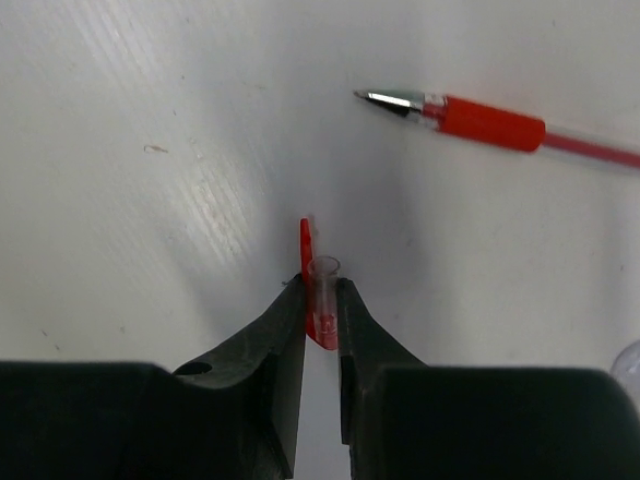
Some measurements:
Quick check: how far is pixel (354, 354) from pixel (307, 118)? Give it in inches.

2.7 inches.

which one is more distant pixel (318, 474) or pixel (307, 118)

Pixel (318, 474).

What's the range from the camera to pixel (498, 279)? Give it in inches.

5.9 inches.

